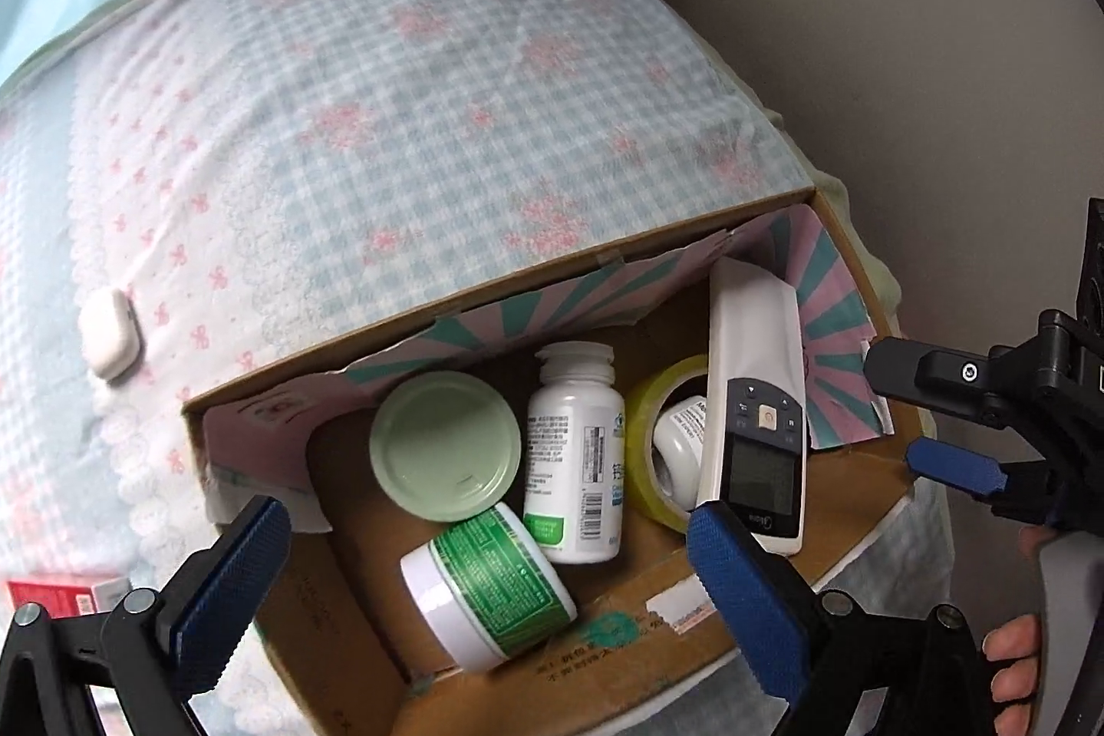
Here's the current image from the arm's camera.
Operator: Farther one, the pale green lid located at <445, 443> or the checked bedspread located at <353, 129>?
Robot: I'd go with the checked bedspread.
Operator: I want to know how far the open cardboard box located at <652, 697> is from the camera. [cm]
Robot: Depth: 14.6 cm.
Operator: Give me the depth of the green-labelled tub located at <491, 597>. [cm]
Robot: I'd say 17.6 cm.
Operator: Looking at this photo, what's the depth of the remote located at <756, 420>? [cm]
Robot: 19.5 cm.
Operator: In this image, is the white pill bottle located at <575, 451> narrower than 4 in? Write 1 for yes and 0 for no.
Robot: 1
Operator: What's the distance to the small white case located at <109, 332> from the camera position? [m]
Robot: Somewhere near 0.232 m.
